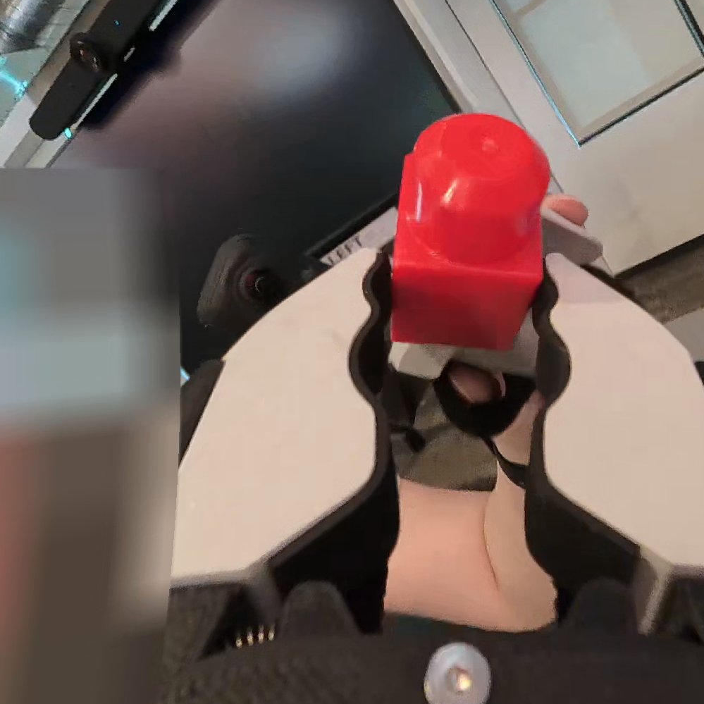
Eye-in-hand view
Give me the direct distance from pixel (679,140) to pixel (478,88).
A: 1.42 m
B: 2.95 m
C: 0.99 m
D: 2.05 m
C
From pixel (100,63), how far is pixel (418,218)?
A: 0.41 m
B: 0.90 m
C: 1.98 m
C
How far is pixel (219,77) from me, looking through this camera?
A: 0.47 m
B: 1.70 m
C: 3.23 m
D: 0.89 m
B
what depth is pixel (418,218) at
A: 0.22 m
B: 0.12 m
B
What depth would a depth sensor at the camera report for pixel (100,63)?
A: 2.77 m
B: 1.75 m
B
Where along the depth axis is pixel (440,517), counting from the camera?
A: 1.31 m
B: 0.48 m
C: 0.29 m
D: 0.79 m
B
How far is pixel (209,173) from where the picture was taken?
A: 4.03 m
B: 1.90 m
B
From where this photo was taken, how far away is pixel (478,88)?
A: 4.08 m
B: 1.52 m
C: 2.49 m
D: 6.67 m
C
